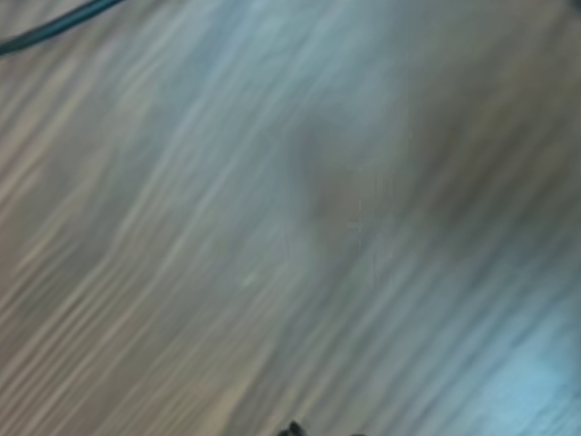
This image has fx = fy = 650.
farther from camera: point column 484, row 48 or point column 10, row 403? Format: JSON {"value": "point column 10, row 403"}
What's the depth to point column 179, row 252, in cm? Format: JSON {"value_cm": 25.2}
From where the camera stands, is point column 306, row 4 or point column 223, row 403 closer? Format: JSON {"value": "point column 306, row 4"}
I'd like the distance from the camera to point column 463, row 331. Use cm. Format: JSON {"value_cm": 24.6}
Say the depth of point column 488, row 161. Use cm. Format: JSON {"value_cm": 23.1}
Between point column 306, row 4 and point column 484, row 48, what's the distance, in cm? Format: JSON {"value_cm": 6.4}
